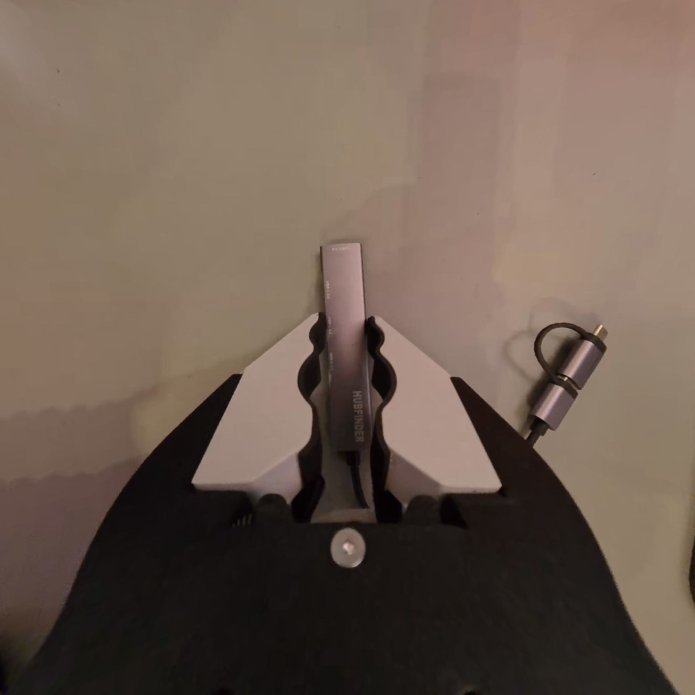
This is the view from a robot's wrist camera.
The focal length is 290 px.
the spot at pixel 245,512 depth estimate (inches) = 2.4
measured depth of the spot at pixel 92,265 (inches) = 6.3
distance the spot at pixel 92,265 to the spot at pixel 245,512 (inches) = 6.8
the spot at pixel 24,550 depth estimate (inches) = 5.9
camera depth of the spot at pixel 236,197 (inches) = 6.3
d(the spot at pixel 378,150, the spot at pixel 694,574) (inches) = 10.5
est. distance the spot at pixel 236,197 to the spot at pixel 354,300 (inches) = 3.5
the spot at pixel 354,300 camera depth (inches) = 5.9
